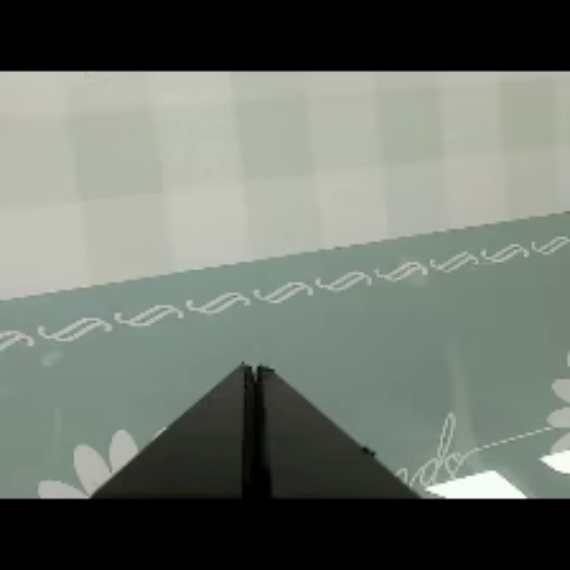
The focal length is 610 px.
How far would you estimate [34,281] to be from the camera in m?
0.277

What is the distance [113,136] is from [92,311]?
0.082 m

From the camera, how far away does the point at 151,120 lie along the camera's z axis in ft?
0.942

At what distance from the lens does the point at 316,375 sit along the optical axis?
32.8 centimetres

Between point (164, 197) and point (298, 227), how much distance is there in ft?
0.234

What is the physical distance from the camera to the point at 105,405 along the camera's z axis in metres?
0.293

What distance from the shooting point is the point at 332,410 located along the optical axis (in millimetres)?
334

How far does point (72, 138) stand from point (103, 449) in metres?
0.147

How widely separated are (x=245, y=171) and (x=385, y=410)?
15.4cm

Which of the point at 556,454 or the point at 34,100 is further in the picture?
the point at 556,454

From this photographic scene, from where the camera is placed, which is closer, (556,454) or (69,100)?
(69,100)

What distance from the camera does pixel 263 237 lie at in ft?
1.021

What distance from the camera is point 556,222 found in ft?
1.220

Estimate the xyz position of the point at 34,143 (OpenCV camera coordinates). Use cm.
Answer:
(-10.3, -6.7, 27.2)

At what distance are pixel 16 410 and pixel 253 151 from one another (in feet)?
0.548

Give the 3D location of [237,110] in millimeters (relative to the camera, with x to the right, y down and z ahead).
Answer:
(-14, -91, 300)

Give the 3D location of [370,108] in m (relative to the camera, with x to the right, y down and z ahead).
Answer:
(0.055, -0.099, 0.324)

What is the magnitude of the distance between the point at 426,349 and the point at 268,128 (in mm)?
153

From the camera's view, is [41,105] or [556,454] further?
[556,454]

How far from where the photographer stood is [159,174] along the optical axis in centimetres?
29.1

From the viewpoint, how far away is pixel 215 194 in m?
0.301
